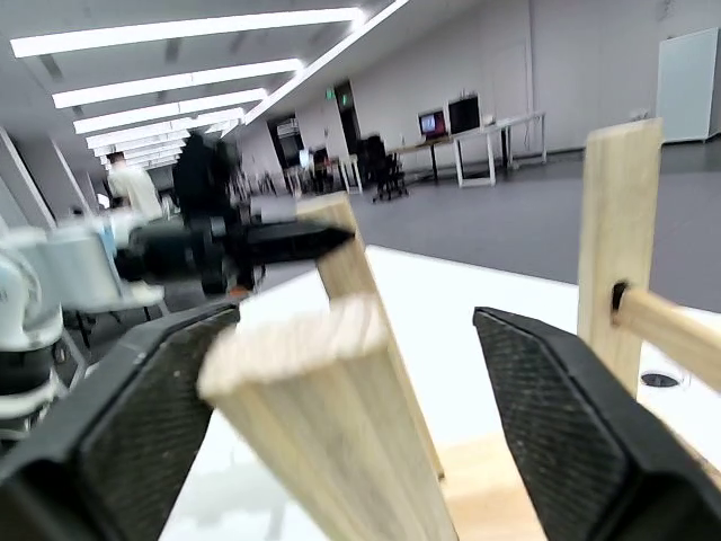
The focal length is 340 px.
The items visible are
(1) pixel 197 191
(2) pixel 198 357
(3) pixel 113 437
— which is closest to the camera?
(3) pixel 113 437

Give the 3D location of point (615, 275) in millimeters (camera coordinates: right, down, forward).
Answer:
(120, -7, 160)

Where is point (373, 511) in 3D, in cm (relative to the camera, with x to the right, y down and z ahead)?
(0.4, 6.3, 9.8)

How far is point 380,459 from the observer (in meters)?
0.09

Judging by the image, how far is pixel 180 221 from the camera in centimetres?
23.8

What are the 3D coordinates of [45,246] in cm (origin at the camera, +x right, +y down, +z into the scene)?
(-22.1, -3.1, 24.0)

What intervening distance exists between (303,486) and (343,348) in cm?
4.1

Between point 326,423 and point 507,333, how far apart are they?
4.8 centimetres

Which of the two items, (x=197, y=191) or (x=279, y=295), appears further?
(x=279, y=295)

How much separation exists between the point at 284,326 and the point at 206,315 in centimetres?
1.9

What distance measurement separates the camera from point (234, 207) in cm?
23.3

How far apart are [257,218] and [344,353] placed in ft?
0.60

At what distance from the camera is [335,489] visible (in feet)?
0.30

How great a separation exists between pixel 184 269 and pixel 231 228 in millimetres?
50

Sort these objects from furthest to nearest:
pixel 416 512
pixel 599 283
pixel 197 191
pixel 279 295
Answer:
pixel 279 295
pixel 197 191
pixel 599 283
pixel 416 512

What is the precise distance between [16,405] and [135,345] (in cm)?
29.5

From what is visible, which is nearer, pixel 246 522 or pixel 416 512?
pixel 416 512

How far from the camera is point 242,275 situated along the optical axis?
23.6cm

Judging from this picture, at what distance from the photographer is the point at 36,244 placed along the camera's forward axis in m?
0.24

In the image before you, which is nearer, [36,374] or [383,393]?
[383,393]

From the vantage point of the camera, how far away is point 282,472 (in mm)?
86

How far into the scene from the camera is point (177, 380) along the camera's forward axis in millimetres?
70

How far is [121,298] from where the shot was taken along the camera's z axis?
25.7 centimetres
